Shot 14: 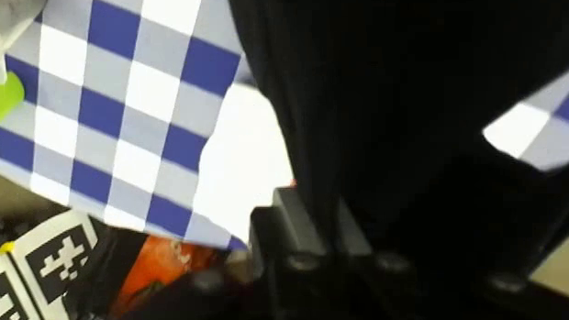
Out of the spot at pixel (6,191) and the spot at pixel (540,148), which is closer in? Between the spot at pixel (6,191) and the spot at pixel (540,148), the one closer to the camera is the spot at pixel (540,148).
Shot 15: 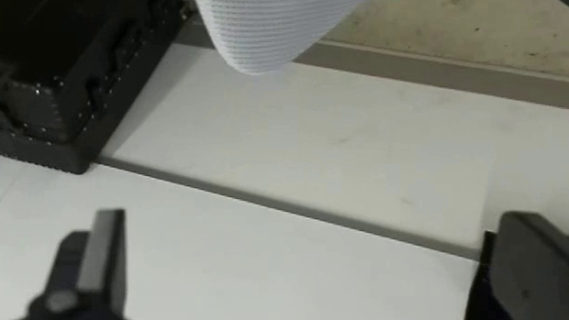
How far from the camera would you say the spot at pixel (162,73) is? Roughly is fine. In camera coordinates, the spot at pixel (162,73) has a depth of 173 cm.
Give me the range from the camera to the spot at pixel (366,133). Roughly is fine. The spot at pixel (366,133) sits 162 cm from the camera.
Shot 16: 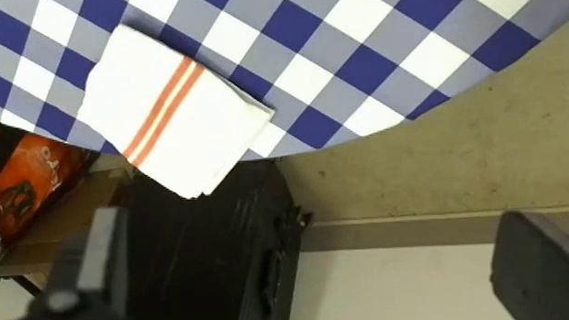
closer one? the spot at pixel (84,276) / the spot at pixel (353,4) Between the spot at pixel (84,276) and the spot at pixel (353,4), the one closer to the camera is the spot at pixel (84,276).
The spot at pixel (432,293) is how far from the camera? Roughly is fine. In camera coordinates, the spot at pixel (432,293) has a depth of 161 cm.
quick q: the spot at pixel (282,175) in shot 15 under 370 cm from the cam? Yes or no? Yes
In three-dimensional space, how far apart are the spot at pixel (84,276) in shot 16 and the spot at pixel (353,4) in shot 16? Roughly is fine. The Euclidean distance from the spot at pixel (84,276) in shot 16 to the spot at pixel (353,4) in shot 16 measures 51 cm.
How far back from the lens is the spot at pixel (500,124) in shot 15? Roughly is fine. The spot at pixel (500,124) in shot 15 sits 164 cm from the camera.
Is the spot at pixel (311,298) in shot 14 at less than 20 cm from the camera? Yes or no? Yes
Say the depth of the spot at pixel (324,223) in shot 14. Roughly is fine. The camera's distance to the spot at pixel (324,223) in shot 14 comes out to 15 cm.
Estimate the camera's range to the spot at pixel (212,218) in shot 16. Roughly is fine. In camera coordinates, the spot at pixel (212,218) in shot 16 has a depth of 151 cm.
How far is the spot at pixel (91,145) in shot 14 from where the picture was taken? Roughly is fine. The distance between the lens and the spot at pixel (91,145) in shot 14 is 59 cm.
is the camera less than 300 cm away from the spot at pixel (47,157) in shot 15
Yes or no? Yes
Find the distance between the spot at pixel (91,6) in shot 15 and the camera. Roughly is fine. The depth of the spot at pixel (91,6) in shot 15 is 144 cm.
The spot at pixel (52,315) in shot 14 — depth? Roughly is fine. The camera's distance to the spot at pixel (52,315) in shot 14 comes out to 170 cm.
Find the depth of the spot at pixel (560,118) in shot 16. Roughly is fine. The distance from the camera to the spot at pixel (560,118) in shot 16 is 149 cm.
